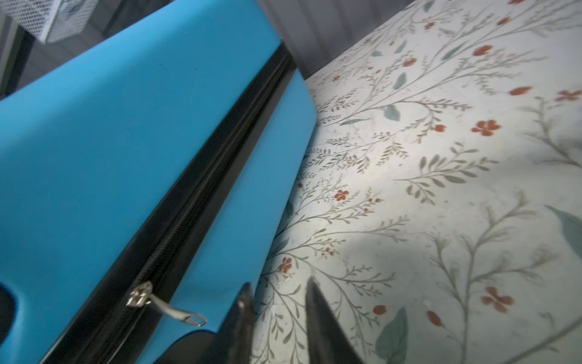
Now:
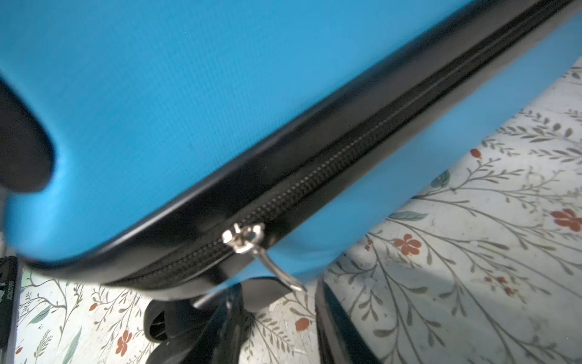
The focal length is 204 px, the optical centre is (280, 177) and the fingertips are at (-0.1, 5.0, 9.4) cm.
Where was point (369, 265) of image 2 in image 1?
[270, 297]
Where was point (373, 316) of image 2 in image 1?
[280, 331]
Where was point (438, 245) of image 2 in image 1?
[298, 252]
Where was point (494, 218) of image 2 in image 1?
[316, 216]
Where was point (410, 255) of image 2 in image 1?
[288, 270]
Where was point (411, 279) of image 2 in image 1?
[292, 286]
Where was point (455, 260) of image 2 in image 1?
[307, 255]
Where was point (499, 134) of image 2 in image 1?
[306, 168]
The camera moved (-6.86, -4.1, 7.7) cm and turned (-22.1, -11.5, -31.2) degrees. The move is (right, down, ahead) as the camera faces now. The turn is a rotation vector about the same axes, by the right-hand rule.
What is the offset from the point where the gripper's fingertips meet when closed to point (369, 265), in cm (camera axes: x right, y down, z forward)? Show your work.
Match in image 1: (270, 297)
Lens distortion: small
Without the rotation = (270, 297) rotated by (22.1, 11.5, 31.2) degrees = (275, 201)
Shift in x = 275 - 369 = -94 px
Pixels from centre = 275 - 280 = -5 px
Depth = (focal length * move right - pixels from centre * move ahead) / shift = (204 * (-6.86) - (-5) * 7.7) / (-94) = (-1399.44 - (-38.5)) / (-94) = -1360.94 / (-94) = 14.5 cm
Right of the camera: about 6.3 cm
Down from the camera: about 5.9 cm
Offset = (right, down, depth) - fingertips = (6.3, 5.9, 14.5) - (-0.1, 5.0, 9.4) = (6.4, 0.9, 5.1) cm
Would the fingertips close on that exact spot? no
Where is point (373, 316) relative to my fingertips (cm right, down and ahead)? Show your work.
Match in image 1: (280, 331)
Lens distortion: small
Without the rotation = (280, 331) rotated by (22.1, 11.5, 31.2) degrees = (269, 226)
Shift in x = 269 - 373 = -104 px
Pixels from centre = 269 - 280 = -11 px
Depth = (focal length * move right - pixels from centre * move ahead) / shift = (204 * (-6.86) - (-11) * 7.7) / (-104) = (-1399.44 - (-84.7)) / (-104) = -1314.74 / (-104) = 12.6 cm
Right of the camera: about 5.8 cm
Down from the camera: about 8.0 cm
Offset = (right, down, depth) - fingertips = (5.8, 8.0, 12.6) - (-0.1, 5.0, 9.4) = (5.9, 3.0, 3.2) cm
Would the fingertips close on that exact spot? no
